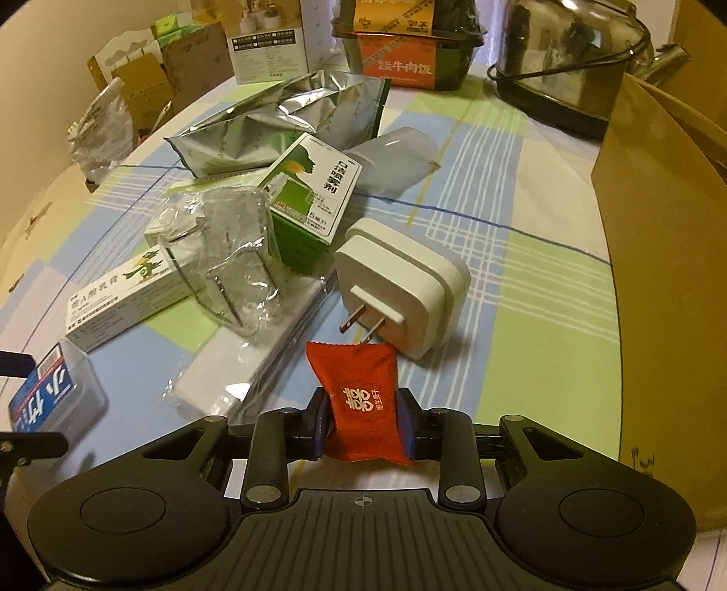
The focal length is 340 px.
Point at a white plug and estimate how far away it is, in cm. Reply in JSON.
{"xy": [405, 288], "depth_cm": 13.8}
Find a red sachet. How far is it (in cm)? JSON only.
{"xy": [359, 380], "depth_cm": 14.3}
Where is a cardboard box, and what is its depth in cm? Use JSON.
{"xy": [140, 288], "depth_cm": 18.9}
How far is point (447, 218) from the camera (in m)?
0.24
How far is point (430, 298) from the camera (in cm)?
13.8
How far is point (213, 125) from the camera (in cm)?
21.7
